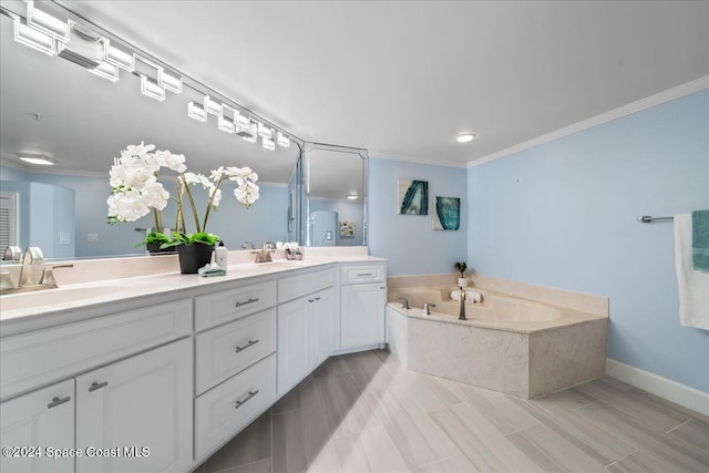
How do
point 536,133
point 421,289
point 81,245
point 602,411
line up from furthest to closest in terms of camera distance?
point 421,289, point 536,133, point 602,411, point 81,245

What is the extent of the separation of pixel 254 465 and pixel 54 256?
53.0 inches

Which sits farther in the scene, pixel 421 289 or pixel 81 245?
pixel 421 289

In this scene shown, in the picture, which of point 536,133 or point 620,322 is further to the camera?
point 536,133

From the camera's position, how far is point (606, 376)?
6.59 ft

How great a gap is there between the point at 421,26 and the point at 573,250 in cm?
225

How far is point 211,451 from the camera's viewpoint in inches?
46.0

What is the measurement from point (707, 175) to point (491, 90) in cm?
142

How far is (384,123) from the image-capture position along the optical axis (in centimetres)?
221

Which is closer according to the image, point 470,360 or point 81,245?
point 81,245

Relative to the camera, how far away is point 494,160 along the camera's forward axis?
2980mm

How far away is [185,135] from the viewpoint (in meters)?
1.65

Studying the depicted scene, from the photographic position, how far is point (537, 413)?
159 centimetres

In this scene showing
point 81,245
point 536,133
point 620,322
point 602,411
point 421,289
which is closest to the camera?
point 81,245

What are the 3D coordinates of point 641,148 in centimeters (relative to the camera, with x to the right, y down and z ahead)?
(211, -64, 185)

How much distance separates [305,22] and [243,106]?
0.97 metres

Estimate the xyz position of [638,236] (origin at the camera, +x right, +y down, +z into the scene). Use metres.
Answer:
(2.10, 0.00, 1.86)

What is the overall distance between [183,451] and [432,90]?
2.35 meters

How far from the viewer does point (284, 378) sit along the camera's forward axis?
1640 millimetres

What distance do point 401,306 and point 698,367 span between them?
193 centimetres

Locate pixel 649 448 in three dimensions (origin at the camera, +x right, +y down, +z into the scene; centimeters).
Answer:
(156, 112, 133)

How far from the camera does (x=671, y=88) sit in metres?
1.67

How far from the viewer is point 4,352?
67 cm
